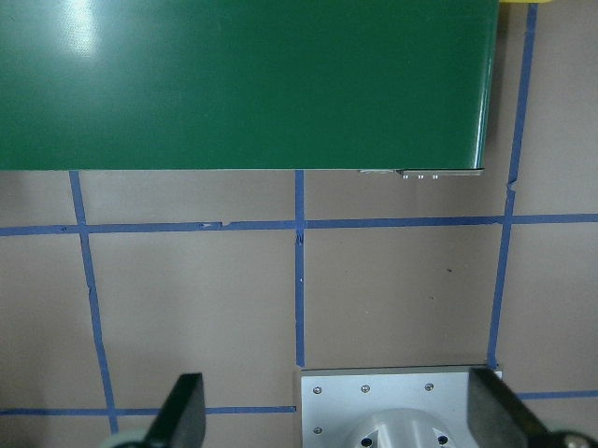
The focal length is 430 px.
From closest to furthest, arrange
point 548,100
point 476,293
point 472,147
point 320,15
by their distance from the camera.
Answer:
point 320,15 < point 472,147 < point 548,100 < point 476,293

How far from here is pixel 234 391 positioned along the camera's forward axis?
0.555 metres

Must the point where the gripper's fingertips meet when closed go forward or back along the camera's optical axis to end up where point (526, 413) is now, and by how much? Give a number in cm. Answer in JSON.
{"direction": "back", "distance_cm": 4.6}

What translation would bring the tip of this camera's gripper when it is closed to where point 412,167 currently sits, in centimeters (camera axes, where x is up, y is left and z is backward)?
(11.0, -9.1, -24.2)

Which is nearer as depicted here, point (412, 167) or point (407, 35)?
point (407, 35)

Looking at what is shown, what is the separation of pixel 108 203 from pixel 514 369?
53.2 centimetres

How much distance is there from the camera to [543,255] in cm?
50.9

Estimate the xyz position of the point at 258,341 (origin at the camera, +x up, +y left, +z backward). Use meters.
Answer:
(-0.144, 0.052, -0.535)

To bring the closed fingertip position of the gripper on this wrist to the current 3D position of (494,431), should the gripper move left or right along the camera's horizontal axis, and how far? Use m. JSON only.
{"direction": "right", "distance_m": 0.044}

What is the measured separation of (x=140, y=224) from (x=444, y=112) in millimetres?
341

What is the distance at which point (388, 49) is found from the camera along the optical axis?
1.233 feet

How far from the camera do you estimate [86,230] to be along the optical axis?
1.612ft

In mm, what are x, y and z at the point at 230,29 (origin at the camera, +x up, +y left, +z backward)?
(166, 60, -370)

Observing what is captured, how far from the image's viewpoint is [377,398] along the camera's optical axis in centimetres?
54.6

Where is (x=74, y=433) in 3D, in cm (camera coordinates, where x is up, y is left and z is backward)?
(-27.7, 29.9, -57.0)

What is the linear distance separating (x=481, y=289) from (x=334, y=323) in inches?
7.08

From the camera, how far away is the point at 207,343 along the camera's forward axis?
0.535m

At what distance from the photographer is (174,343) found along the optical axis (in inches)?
21.02

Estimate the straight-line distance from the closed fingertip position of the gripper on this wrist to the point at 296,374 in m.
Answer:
0.411

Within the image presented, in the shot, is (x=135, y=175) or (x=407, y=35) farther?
(x=135, y=175)

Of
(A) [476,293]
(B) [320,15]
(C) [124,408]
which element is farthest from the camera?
(C) [124,408]

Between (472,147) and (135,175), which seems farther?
(135,175)

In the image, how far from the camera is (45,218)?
0.487 metres

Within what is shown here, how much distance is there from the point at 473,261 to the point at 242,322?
0.930 ft

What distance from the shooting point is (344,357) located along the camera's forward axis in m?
0.543

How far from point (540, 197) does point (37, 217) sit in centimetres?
56.6

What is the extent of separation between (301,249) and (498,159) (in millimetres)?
240
